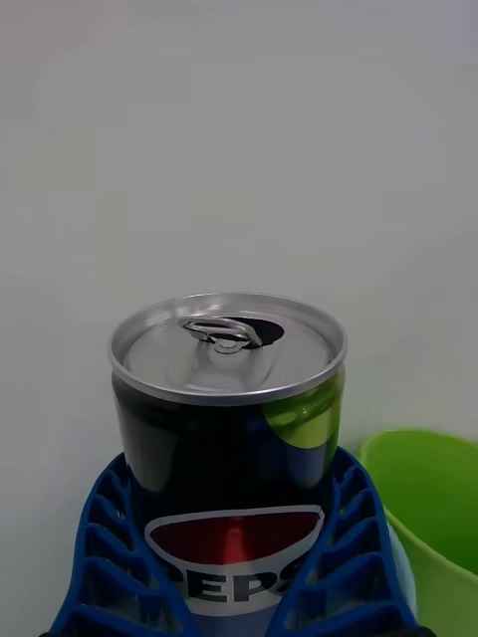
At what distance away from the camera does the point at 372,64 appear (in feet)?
0.800

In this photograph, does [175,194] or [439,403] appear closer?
[175,194]

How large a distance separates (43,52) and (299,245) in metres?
0.176

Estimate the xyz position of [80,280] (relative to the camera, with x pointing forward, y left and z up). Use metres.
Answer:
(0.226, 0.091, 0.023)

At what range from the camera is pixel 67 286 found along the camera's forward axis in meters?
0.225

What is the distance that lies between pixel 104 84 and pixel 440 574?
0.332m

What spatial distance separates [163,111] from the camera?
0.697ft

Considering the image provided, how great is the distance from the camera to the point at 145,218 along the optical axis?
0.227 metres

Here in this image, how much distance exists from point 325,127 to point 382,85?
0.049 m

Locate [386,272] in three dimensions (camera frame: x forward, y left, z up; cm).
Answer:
(30.1, -11.5, 3.7)

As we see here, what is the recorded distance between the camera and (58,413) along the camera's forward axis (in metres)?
0.248

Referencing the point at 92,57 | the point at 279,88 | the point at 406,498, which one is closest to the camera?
the point at 92,57

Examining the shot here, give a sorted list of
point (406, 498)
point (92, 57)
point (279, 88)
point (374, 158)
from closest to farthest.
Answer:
point (92, 57) → point (279, 88) → point (374, 158) → point (406, 498)

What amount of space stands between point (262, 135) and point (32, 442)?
9.44 inches

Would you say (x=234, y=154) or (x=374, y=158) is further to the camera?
(x=374, y=158)

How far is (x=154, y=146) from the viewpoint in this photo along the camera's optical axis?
217mm

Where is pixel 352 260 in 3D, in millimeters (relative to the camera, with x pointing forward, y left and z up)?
(286, -84, 44)

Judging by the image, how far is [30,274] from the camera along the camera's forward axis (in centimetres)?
21.6

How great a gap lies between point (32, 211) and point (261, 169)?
0.133 meters

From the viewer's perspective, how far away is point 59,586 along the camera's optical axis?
0.295 m

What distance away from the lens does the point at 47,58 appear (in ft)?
0.614

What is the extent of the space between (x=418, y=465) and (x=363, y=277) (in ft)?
0.609
